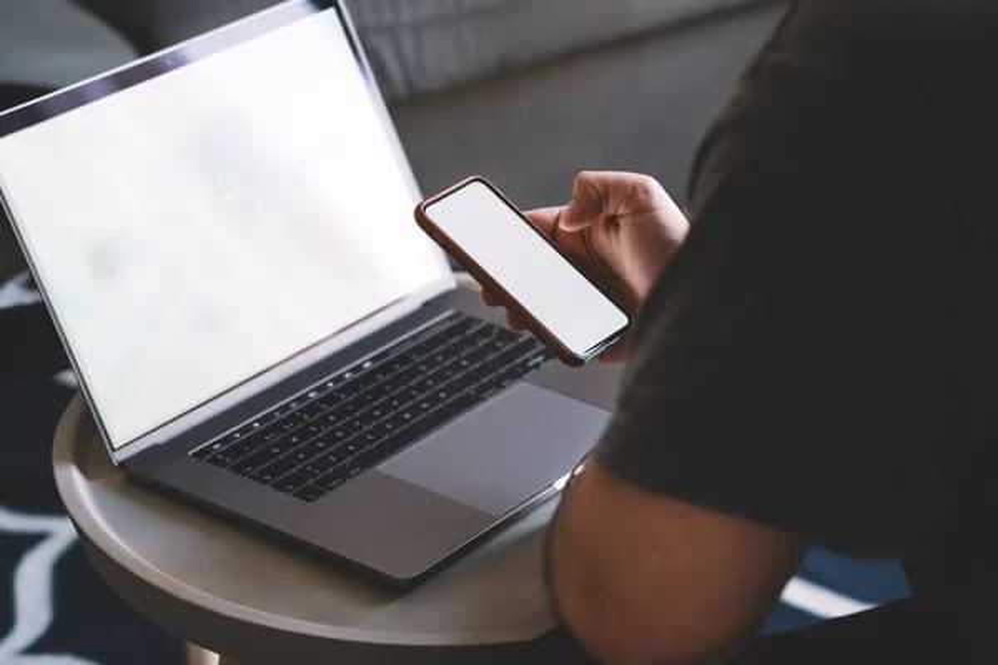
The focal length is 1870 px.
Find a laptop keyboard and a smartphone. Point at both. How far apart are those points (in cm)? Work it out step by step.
Laptop keyboard: at (375, 408), depth ~ 120.9 cm
Smartphone: at (523, 270), depth ~ 117.5 cm
Offset in the image plane ~ 13.0 cm
Depth offset = 120.9 - 117.5 = 3.4 cm
Straight-line distance = sqrt(offset in the image plane**2 + depth offset**2) = sqrt(13.0**2 + 3.4**2) = 13.4 cm
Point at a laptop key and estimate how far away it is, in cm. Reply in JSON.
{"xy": [426, 424], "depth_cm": 118.9}
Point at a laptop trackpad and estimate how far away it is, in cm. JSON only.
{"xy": [503, 449], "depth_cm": 116.1}
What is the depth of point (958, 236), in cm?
84.5
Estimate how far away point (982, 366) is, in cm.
85.7
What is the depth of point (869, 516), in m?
0.869
